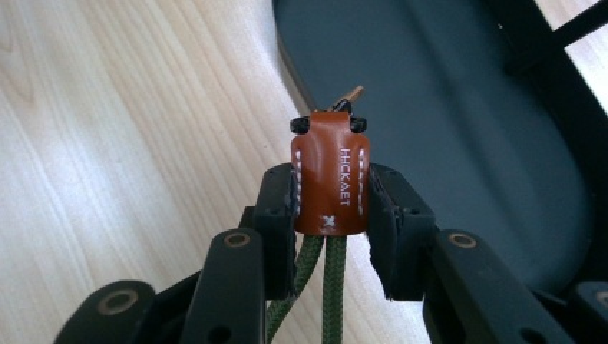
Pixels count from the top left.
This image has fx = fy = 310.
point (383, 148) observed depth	21.3 cm
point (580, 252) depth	20.8 cm
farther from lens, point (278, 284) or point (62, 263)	Point (62, 263)
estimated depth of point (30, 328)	19.7 cm
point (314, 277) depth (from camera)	20.4 cm
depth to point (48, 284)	20.0 cm
